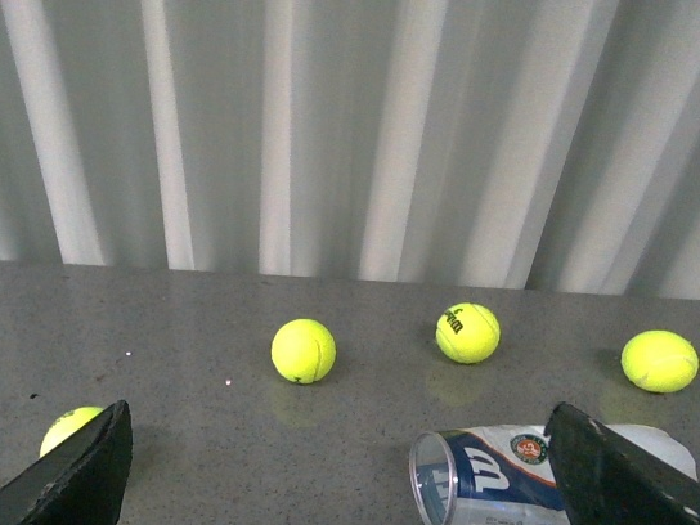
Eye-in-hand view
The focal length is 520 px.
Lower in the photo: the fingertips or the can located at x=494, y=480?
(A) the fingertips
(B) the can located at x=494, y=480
(B) the can located at x=494, y=480

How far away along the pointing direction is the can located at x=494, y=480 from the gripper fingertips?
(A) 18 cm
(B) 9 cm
(A) 18 cm

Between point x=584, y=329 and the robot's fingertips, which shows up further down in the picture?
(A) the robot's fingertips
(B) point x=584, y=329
(A) the robot's fingertips

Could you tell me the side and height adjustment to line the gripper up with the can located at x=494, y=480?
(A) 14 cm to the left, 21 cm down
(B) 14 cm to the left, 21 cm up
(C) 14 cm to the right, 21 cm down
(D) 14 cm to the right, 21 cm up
(C) 14 cm to the right, 21 cm down

